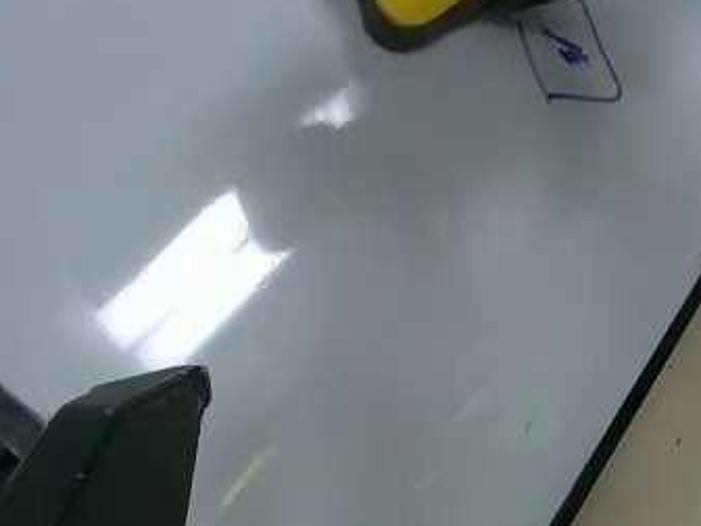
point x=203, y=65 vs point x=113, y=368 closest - point x=113, y=368
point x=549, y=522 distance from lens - 19.6 cm
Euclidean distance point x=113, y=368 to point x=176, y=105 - 6.5 cm
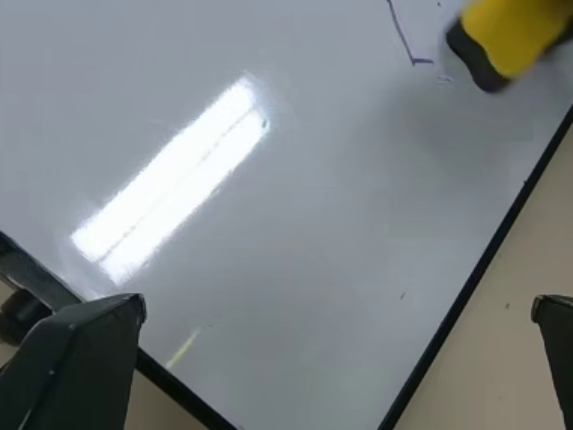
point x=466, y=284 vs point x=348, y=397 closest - point x=348, y=397
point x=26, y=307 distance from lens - 16.1 cm
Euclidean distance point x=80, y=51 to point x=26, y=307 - 8.4 cm
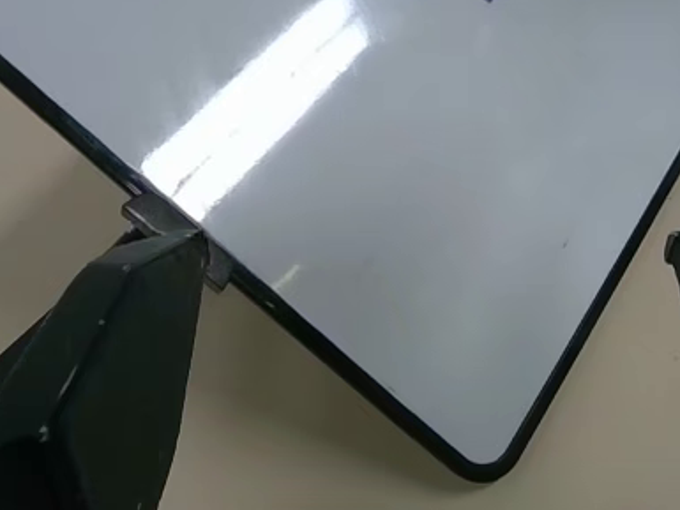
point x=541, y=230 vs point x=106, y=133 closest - point x=106, y=133
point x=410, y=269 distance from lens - 20.1 cm
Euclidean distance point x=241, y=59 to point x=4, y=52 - 5.9 cm
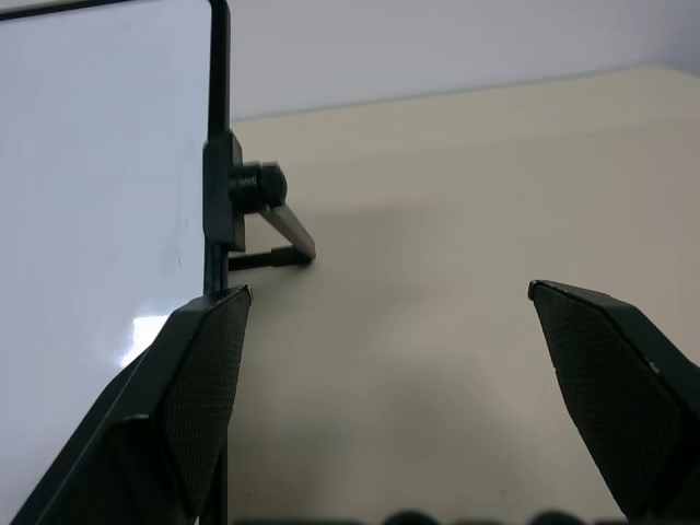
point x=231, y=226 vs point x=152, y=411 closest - point x=152, y=411
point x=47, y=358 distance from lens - 11.4 cm
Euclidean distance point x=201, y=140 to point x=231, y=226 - 3.3 cm
